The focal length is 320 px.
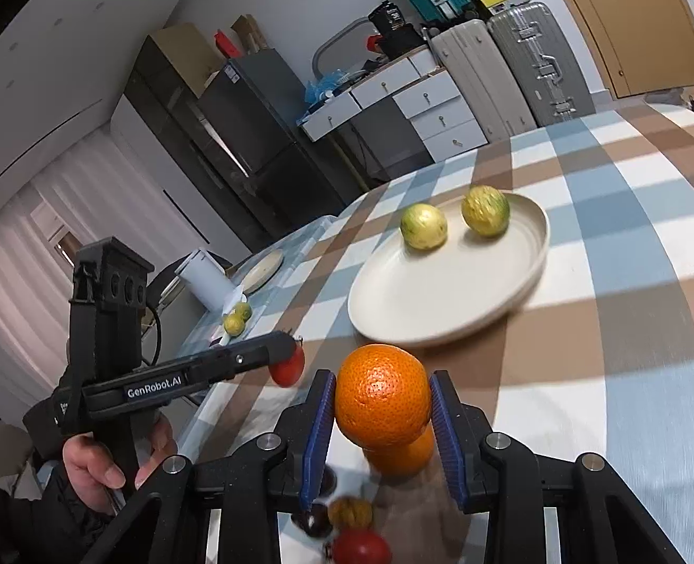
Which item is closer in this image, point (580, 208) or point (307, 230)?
point (580, 208)

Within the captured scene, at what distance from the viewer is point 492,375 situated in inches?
7.25

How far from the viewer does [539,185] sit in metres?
0.308

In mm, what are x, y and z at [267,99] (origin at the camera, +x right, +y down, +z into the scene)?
(-560, -1226, 1883)

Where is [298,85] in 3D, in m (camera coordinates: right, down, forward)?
(-0.403, -1.495, 2.116)

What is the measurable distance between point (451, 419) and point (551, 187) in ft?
1.044

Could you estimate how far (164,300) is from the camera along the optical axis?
129.6 centimetres

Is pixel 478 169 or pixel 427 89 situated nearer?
pixel 478 169

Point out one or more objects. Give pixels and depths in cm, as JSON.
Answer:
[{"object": "orange", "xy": [382, 393], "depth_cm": 10.4}]

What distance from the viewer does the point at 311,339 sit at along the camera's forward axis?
36.4 centimetres

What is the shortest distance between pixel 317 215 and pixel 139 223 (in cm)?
207.3

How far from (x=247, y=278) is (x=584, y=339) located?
105.7 centimetres

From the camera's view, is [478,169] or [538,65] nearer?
[478,169]

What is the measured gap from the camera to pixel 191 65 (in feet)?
6.593

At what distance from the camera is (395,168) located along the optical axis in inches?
92.35

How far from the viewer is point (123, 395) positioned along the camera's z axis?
143mm

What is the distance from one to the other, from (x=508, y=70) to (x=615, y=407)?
5.595ft

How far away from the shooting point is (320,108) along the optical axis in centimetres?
180.5
